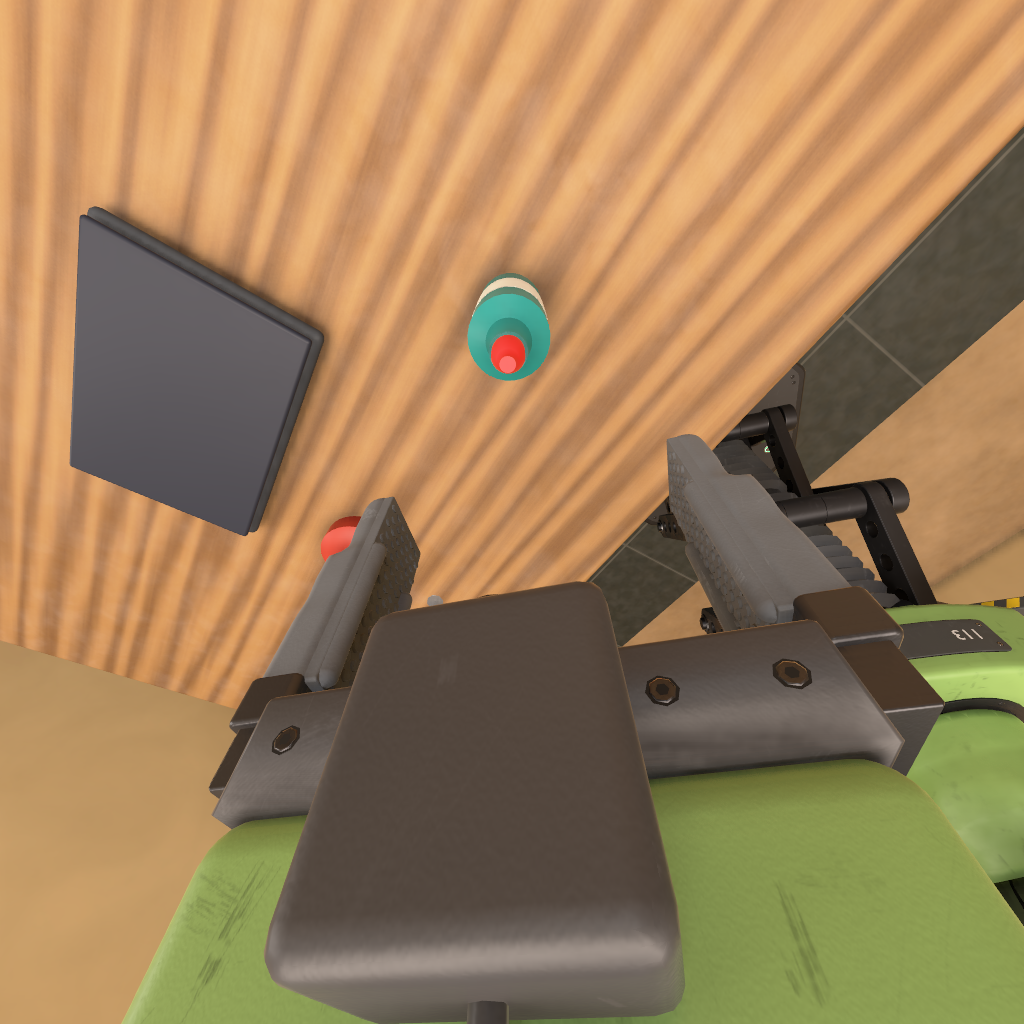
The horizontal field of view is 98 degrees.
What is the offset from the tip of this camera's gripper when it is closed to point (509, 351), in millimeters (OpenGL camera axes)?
(-9, 94, -110)

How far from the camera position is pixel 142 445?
1.528ft

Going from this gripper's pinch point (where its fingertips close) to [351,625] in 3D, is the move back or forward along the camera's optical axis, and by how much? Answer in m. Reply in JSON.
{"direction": "back", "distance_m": 0.049}

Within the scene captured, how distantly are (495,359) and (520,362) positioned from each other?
0.052 ft

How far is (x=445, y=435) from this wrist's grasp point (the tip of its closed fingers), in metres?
0.356

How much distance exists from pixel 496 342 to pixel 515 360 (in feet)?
0.071

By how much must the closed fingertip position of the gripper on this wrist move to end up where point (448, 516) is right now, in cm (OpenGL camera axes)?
(-8.8, -1.0, -40.0)

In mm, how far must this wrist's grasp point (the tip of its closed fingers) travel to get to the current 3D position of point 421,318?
338

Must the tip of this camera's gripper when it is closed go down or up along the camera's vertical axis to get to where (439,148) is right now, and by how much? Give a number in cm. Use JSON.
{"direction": "up", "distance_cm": 28.9}

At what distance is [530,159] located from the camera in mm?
357

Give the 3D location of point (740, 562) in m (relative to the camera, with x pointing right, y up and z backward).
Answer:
(0.049, -0.011, -0.094)

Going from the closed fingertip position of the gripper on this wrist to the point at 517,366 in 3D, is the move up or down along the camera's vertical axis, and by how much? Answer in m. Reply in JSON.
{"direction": "up", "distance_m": 0.087}

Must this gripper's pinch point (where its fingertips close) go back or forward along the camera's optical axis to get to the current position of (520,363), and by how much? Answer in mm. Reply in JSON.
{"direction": "forward", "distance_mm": 119}

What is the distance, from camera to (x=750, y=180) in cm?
36.4

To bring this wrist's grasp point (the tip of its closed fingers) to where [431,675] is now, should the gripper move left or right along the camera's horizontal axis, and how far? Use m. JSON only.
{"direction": "left", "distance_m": 0.016}

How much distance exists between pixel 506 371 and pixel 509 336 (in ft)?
0.091

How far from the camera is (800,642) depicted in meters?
0.065

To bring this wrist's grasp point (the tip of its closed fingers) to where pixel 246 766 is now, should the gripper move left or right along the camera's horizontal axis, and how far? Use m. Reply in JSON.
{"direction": "left", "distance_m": 0.050}

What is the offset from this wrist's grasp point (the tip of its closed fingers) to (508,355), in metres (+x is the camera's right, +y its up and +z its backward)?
(-0.010, 0.090, -0.105)

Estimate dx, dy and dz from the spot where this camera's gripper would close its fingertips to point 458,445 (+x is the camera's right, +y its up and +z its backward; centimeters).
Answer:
(-6.9, 7.2, -34.4)
